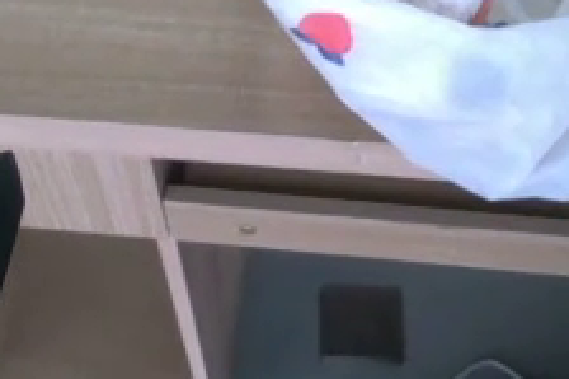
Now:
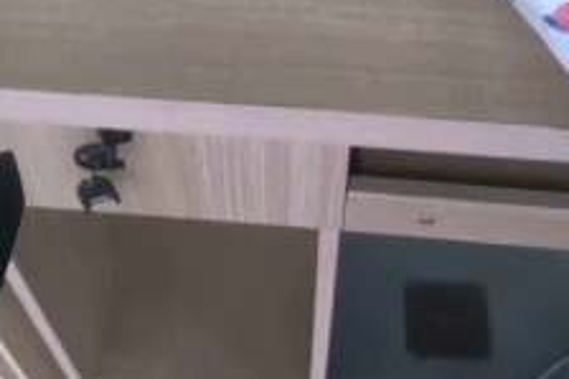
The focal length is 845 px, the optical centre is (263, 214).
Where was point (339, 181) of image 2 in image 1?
[150, 192]
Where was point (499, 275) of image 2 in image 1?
[410, 283]
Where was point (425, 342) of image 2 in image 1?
[339, 348]
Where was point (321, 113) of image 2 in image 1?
[104, 124]
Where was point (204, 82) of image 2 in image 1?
out of view
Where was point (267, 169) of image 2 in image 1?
[78, 179]
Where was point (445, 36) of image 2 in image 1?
[240, 46]
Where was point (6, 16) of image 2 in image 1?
out of view
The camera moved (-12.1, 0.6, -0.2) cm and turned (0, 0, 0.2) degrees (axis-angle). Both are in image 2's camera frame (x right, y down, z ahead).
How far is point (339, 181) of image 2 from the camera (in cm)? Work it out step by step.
Same point in image 1: (150, 192)
Lens distortion: small
With the camera's turn undone = (150, 192) rotated by (0, 0, -0.2) degrees = (150, 192)
Parallax in x = 150 - 339 = -189 px
Pixels from centre = 150 - 263 = -113 px
Depth = (focal length · move right - pixels from centre · move ahead) / parallax = (845 · (-12.1) - (-113) · (-0.2)) / (-189) = (-10224.5 - 22.6) / (-189) = -10247.1 / (-189) = 54.2 cm
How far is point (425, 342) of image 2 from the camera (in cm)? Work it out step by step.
Same point in image 1: (339, 348)
Lens distortion: small
With the camera's turn undone = (339, 348) rotated by (0, 0, -0.2) degrees = (339, 348)
Parallax in x = 339 - 425 = -86 px
Pixels from centre = 339 - 263 = 76 px
Depth = (focal length · move right - pixels from centre · move ahead) / parallax = (845 · (-12.1) - 76 · (-0.2)) / (-86) = (-10224.5 - (-15.2)) / (-86) = -10209.3 / (-86) = 118.7 cm
